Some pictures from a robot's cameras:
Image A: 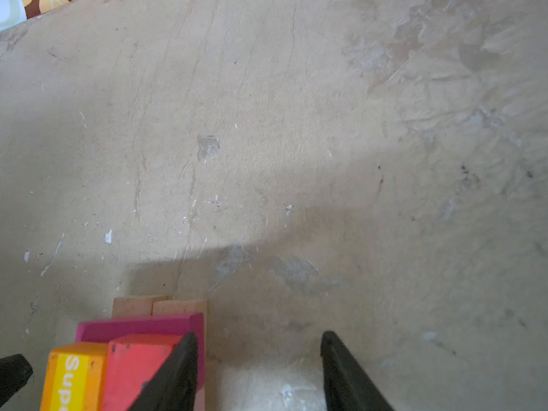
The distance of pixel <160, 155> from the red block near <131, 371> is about 11.9 cm.
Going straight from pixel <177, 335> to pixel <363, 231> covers 9.8 cm.
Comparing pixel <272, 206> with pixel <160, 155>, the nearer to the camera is pixel <272, 206>.
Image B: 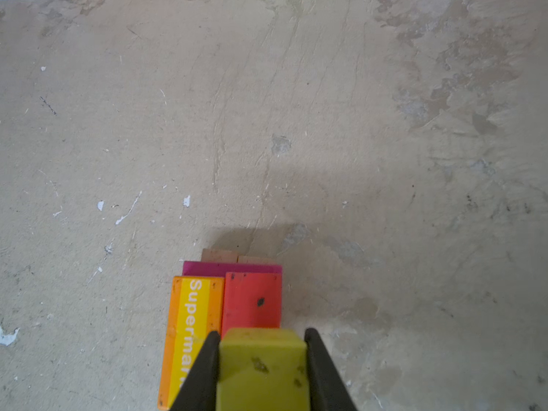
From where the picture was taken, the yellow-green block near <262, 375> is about 7.4 cm away.
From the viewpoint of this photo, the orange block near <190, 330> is 12.4 cm away.
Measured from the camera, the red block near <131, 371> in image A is 8.8 cm away.
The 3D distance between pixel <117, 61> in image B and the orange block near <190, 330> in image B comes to 24.6 cm.
